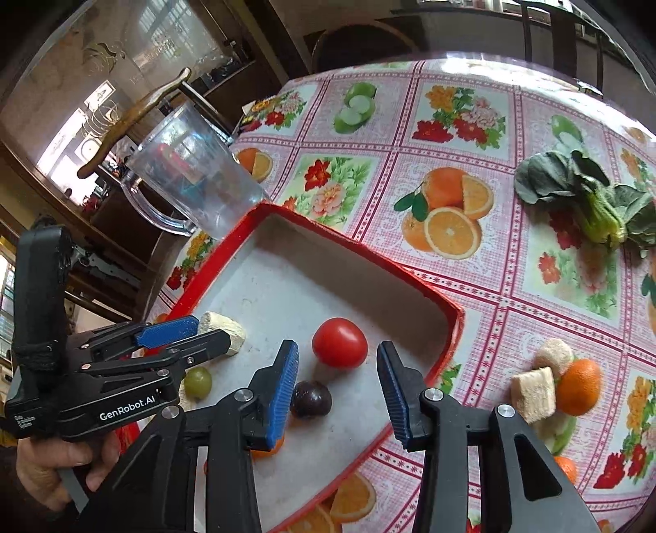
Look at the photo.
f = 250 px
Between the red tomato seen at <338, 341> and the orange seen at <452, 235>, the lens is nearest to the red tomato.
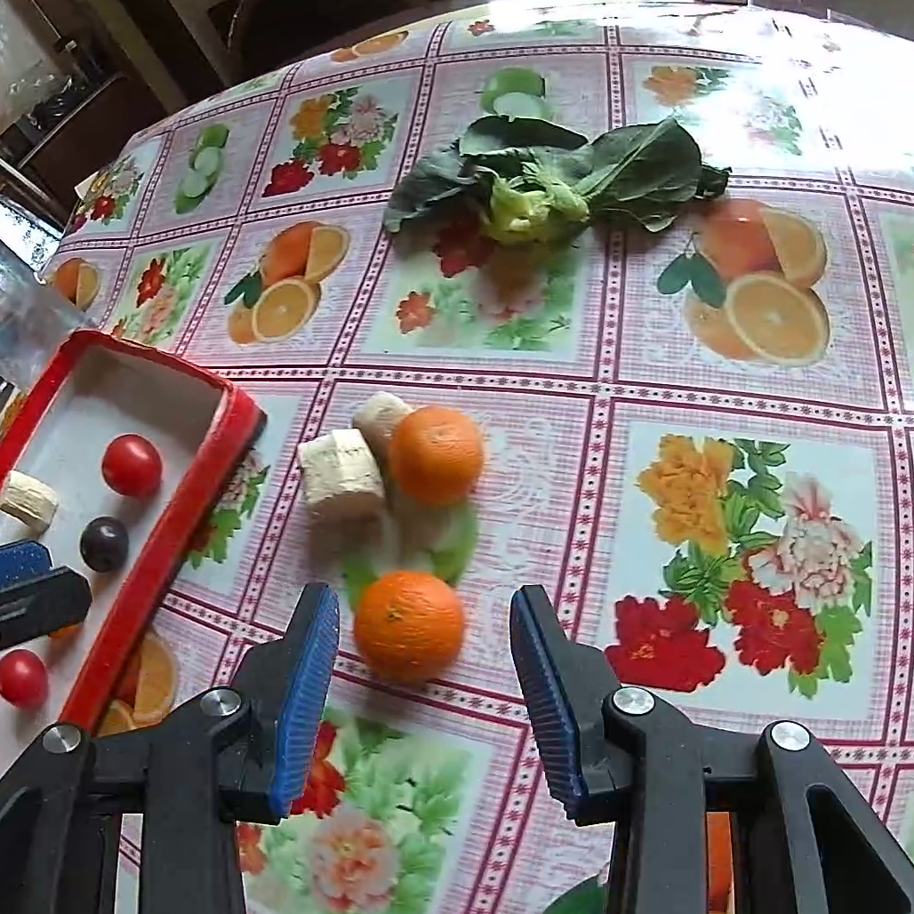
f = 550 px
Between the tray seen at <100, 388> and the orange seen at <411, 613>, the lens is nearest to the orange.
